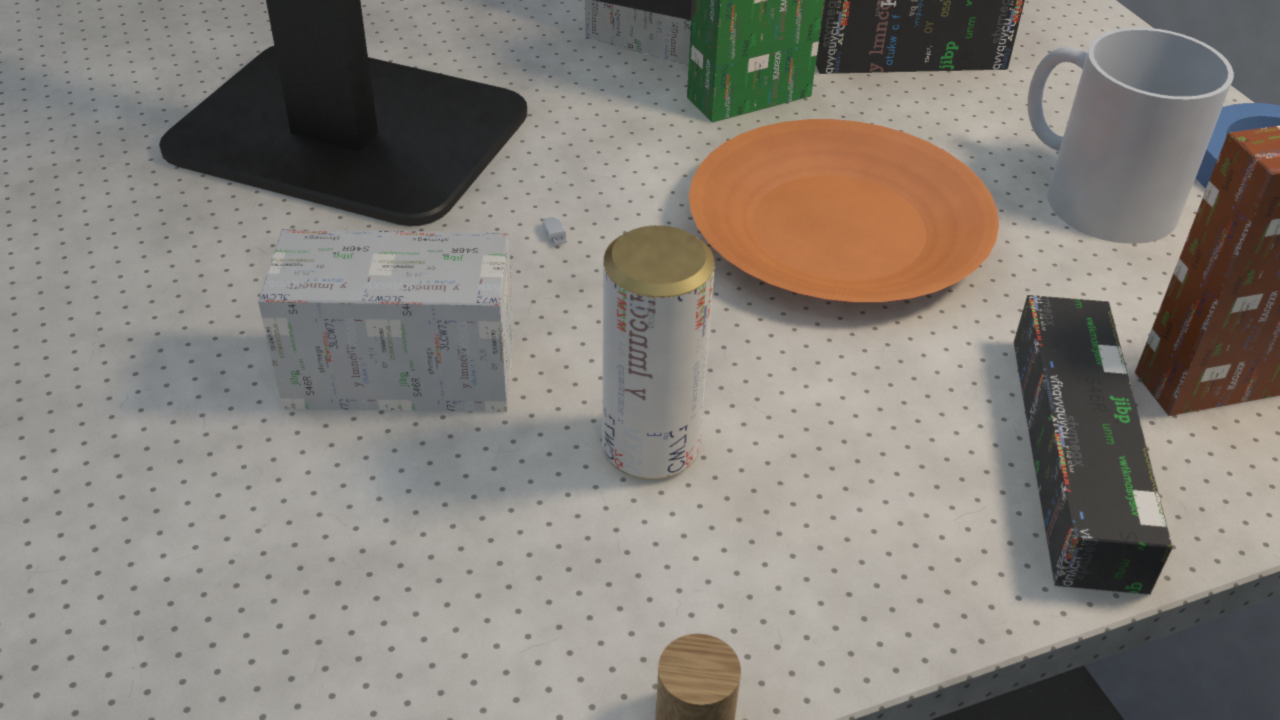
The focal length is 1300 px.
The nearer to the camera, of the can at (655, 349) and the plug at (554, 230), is the can.
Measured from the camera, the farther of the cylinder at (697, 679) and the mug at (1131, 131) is the mug.
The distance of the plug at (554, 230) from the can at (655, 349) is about 0.236 m.
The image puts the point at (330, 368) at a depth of 0.700 m.
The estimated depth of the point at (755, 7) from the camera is 0.898 m.
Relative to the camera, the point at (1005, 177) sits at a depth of 0.905 m.
